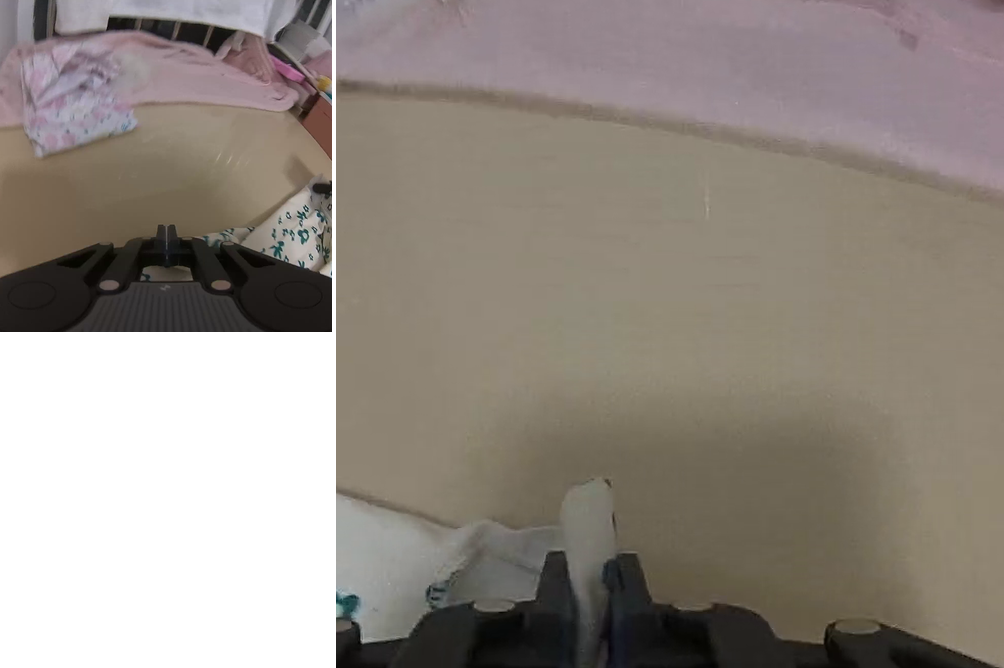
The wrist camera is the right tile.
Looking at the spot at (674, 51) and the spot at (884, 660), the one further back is the spot at (674, 51).
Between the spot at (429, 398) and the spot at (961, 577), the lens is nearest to the spot at (961, 577).
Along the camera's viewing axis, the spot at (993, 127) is 14.6 inches out.
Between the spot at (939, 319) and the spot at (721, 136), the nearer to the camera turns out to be the spot at (939, 319).
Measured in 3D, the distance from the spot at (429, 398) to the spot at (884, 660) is 6.8 inches.
